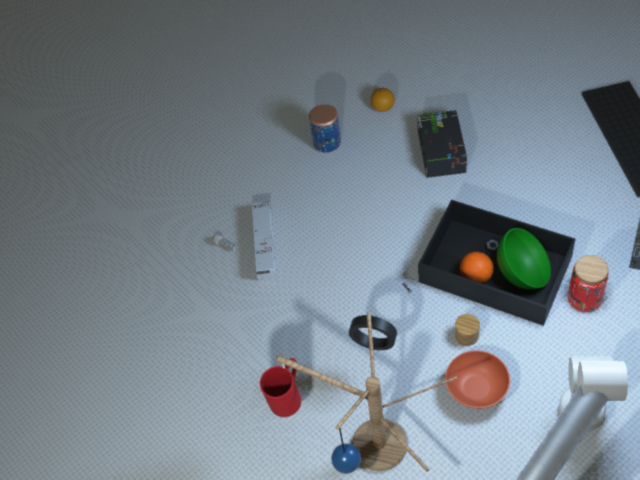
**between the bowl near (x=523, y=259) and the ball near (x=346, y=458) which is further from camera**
the bowl

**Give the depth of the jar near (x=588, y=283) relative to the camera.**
6.7 ft

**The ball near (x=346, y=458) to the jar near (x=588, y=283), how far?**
2.2 ft

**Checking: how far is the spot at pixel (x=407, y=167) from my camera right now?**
8.0 ft

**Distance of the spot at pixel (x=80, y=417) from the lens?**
6.9 ft

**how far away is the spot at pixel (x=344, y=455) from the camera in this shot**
6.0 ft

